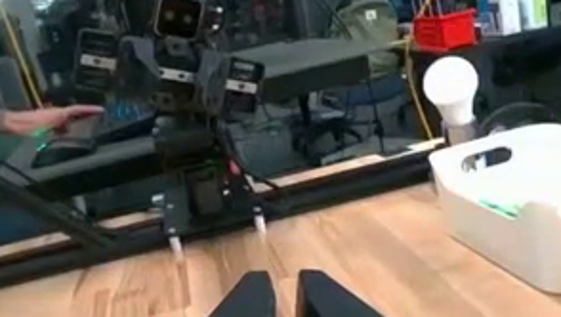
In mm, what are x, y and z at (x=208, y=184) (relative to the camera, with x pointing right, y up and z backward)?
(-89, -32, -755)

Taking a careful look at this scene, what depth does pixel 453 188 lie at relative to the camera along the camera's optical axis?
1.948ft

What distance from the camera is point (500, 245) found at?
0.531m

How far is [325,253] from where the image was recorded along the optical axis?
64.9 centimetres

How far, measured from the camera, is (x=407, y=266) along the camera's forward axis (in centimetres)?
58.3

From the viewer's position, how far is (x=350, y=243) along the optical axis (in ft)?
2.180

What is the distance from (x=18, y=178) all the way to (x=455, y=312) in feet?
1.716

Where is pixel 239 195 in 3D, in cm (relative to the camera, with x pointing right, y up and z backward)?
(-5.4, -4.8, -79.1)

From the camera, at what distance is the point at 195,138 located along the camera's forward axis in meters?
0.723

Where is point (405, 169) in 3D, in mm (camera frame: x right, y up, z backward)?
(160, -15, -819)

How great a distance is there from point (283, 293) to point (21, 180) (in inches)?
14.39

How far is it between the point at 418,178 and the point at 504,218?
0.297m

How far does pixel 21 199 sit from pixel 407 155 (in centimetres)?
50.3

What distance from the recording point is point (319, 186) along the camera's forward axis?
0.833 metres

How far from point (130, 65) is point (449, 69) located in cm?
35.4

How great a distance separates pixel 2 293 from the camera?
711 mm

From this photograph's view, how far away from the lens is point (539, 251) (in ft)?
1.584

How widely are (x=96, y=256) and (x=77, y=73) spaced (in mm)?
268
